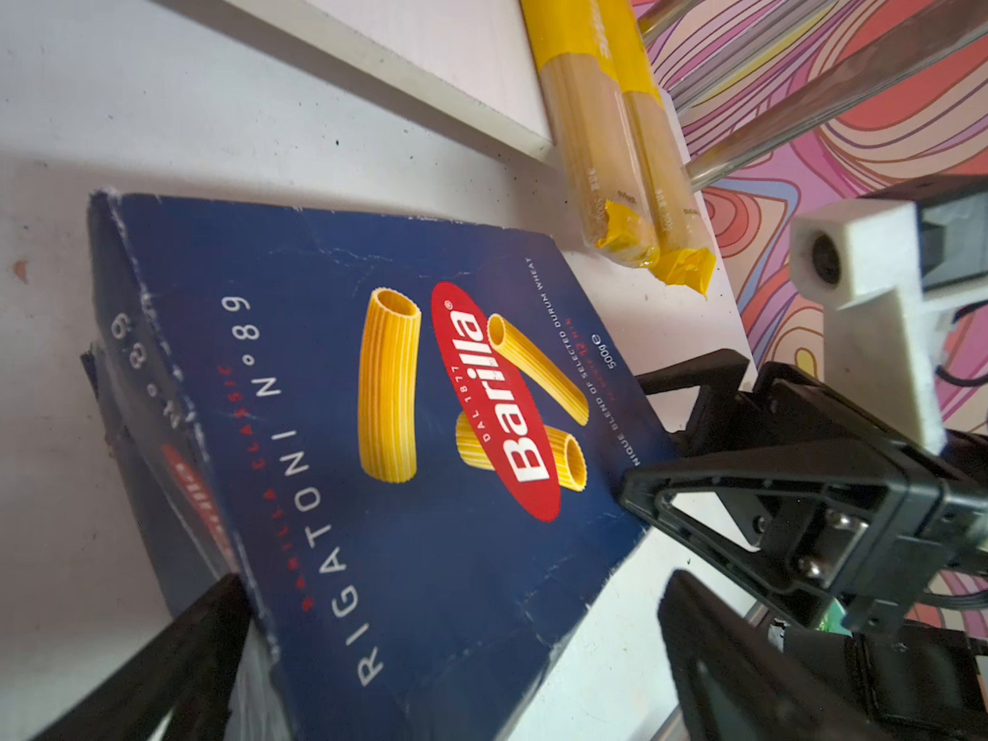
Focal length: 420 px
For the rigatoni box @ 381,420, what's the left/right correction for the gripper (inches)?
0.7 inches left.
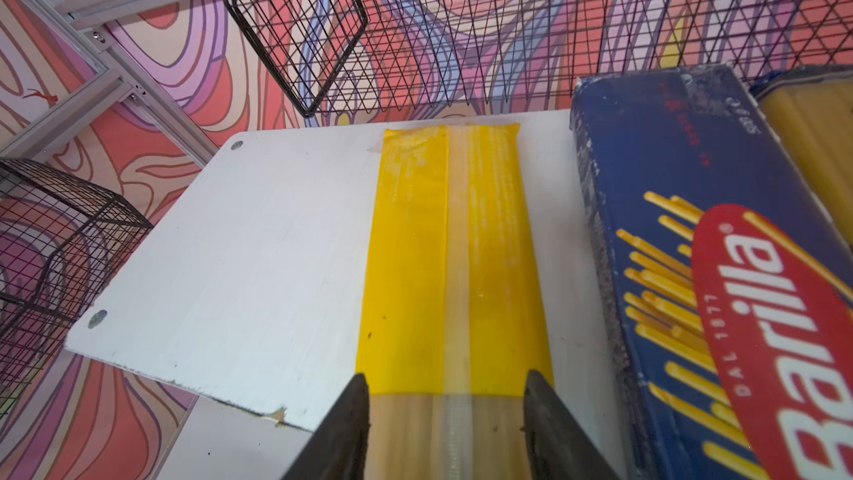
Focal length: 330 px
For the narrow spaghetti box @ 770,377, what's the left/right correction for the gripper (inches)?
3.3 inches right.
